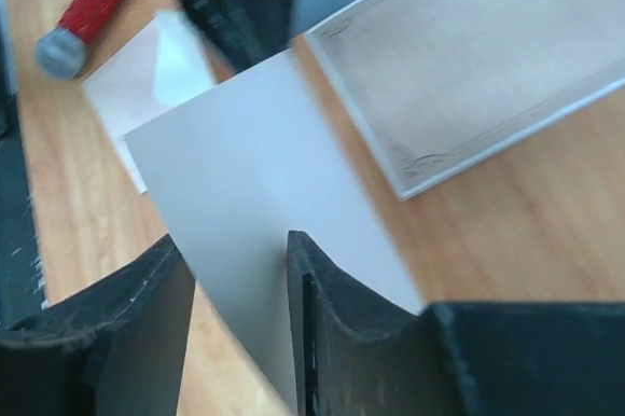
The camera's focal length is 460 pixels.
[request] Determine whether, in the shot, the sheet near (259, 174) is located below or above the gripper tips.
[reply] above
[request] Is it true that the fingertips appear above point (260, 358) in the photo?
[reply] yes
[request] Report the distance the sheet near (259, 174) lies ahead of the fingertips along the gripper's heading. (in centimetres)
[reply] 2.1
